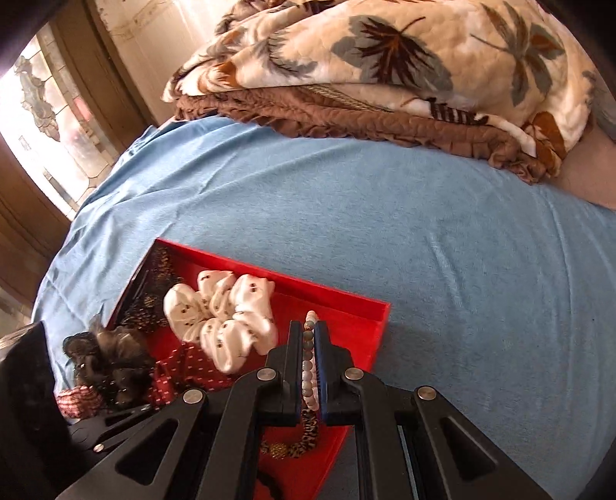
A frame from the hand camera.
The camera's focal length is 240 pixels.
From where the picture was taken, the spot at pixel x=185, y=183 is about 32.1cm away.
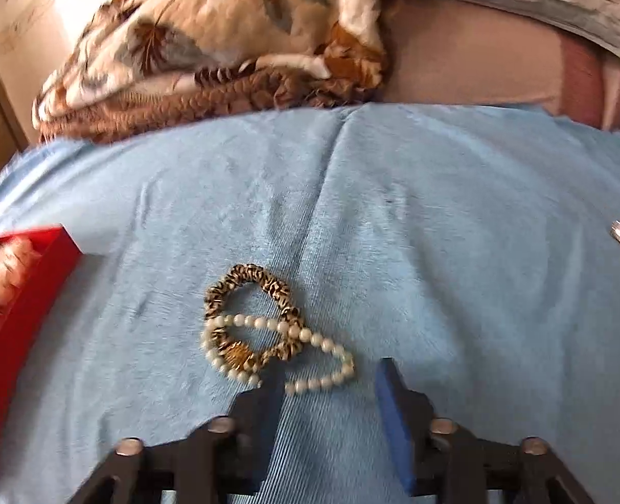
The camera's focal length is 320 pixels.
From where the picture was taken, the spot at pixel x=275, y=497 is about 9.7cm away.
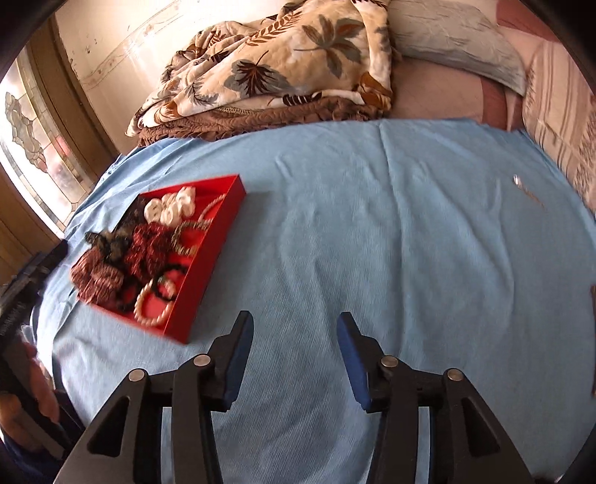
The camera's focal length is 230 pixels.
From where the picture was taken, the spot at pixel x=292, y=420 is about 14.4cm away.
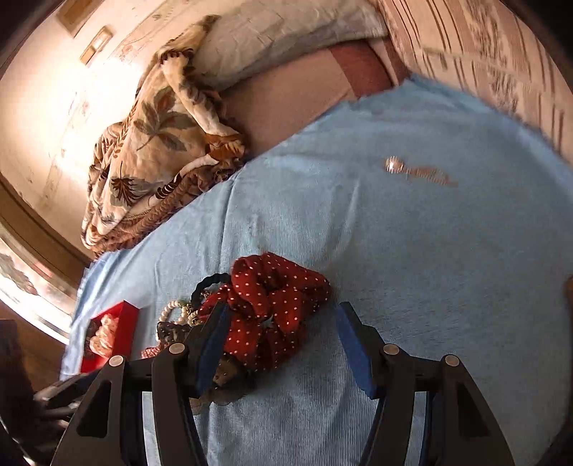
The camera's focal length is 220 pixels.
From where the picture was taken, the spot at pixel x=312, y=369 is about 14.3cm away.
